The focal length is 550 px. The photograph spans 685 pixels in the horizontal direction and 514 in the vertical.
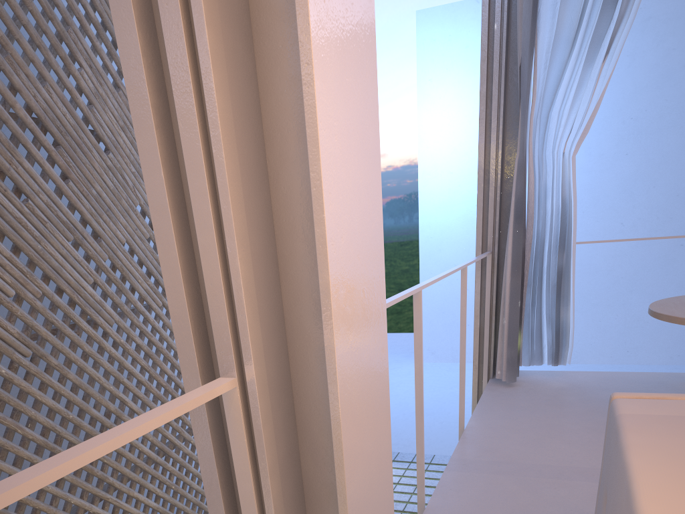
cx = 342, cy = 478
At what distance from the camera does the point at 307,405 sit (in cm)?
56

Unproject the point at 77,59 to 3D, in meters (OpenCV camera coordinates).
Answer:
(-1.10, -1.73, 2.28)

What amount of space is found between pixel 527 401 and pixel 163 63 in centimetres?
171

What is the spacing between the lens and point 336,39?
406 millimetres

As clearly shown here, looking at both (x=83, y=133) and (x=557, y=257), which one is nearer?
(x=557, y=257)

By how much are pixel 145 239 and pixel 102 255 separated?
36cm

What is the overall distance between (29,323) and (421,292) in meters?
1.67

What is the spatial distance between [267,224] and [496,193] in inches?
71.3

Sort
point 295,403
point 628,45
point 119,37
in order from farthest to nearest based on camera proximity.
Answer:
point 628,45 → point 295,403 → point 119,37

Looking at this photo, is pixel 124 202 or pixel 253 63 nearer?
pixel 253 63

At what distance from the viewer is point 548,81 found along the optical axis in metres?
1.80

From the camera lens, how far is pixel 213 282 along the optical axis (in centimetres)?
47

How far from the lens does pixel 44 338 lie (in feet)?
7.11

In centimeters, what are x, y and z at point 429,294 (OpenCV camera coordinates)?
(130, -275, 825)

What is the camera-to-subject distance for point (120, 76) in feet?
8.54

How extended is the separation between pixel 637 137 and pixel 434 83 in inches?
103

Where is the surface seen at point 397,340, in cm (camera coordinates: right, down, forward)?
(105, -261, 1047)

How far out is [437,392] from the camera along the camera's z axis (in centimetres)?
711

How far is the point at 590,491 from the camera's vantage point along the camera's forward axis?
1.29m

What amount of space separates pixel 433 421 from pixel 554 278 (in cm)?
406

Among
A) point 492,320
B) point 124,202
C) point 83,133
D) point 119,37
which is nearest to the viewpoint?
point 119,37

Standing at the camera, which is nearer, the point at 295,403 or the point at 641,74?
the point at 295,403

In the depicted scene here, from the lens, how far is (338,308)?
453mm
